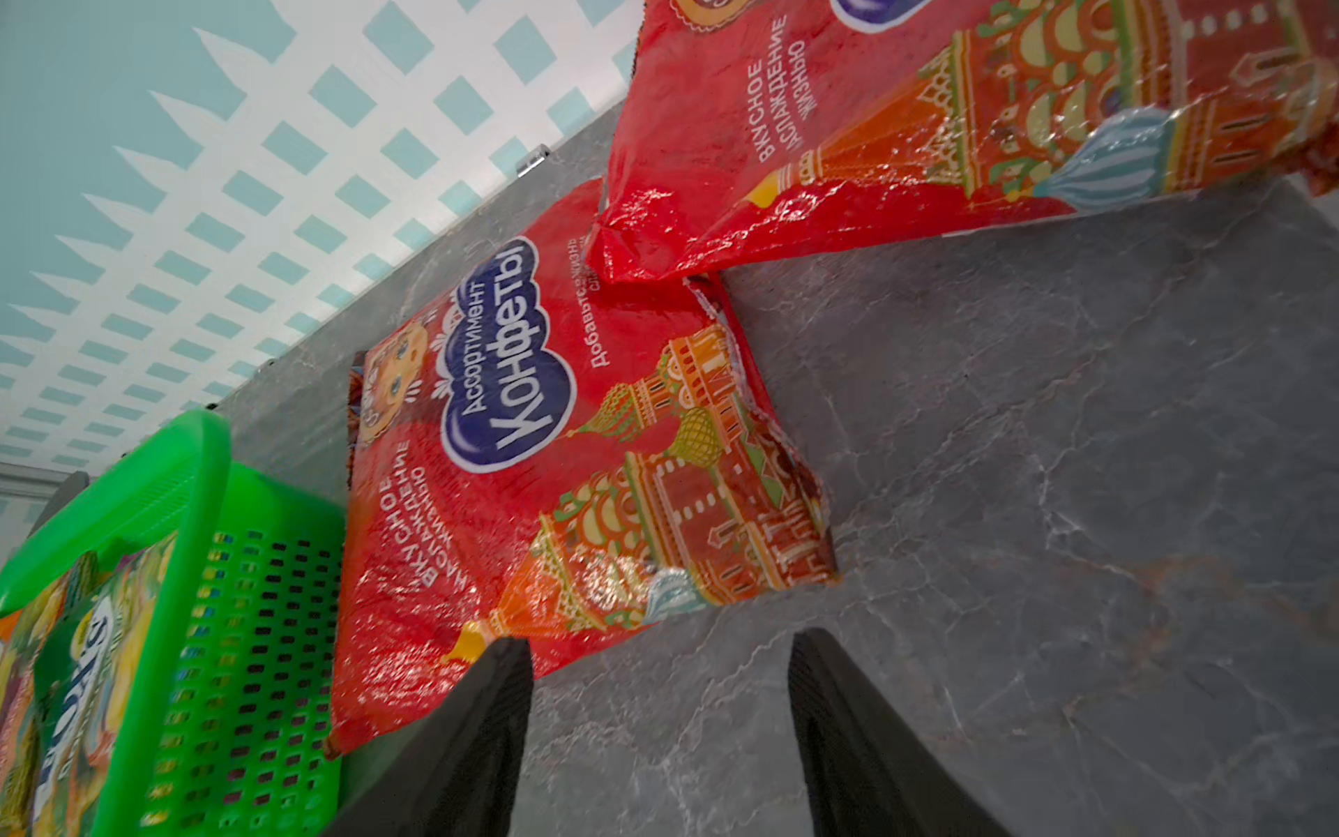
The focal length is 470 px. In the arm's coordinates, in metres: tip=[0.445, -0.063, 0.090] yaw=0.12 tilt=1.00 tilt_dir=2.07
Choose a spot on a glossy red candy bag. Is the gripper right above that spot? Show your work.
Glossy red candy bag: at (588, 492)
Where the gripper would land: (779, 663)
Gap right in the image ≈ -0.054 m
Gap up in the image ≈ 0.052 m
Image right, in the arm's axes = (cos(yaw), sin(yaw)) = (cos(0.12), sin(0.12)) = (0.993, 0.120)
Image up, in the arm's axes = (-sin(yaw), cos(yaw)) = (-0.120, 0.993)
Move = gap right · image right + gap up · image up = -0.054 · (0.993, 0.120) + 0.052 · (-0.120, 0.993) = (-0.060, 0.045) m
Target = tip + move = (0.445, -0.063) + (-0.060, 0.045) = (0.385, -0.018) m
Distance to move = √((-0.060)² + 0.045²) = 0.075 m
Lined up (within 0.02 m)? 0.075 ≥ 0.02, so no
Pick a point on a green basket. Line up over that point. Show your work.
Green basket: at (220, 765)
Where the gripper would land: (779, 663)
Gap right in the image ≈ -0.209 m
Gap up in the image ≈ -0.038 m
Image right, in the arm's axes = (cos(yaw), sin(yaw)) = (cos(0.12), sin(0.12)) = (0.993, 0.120)
Image up, in the arm's axes = (-sin(yaw), cos(yaw)) = (-0.120, 0.993)
Move = gap right · image right + gap up · image up = -0.209 · (0.993, 0.120) + (-0.038) · (-0.120, 0.993) = (-0.203, -0.063) m
Target = tip + move = (0.445, -0.063) + (-0.203, -0.063) = (0.242, -0.126) m
Distance to move = √((-0.203)² + (-0.063)²) = 0.213 m
Already lined up (within 0.02 m)? 0.213 ≥ 0.02, so no
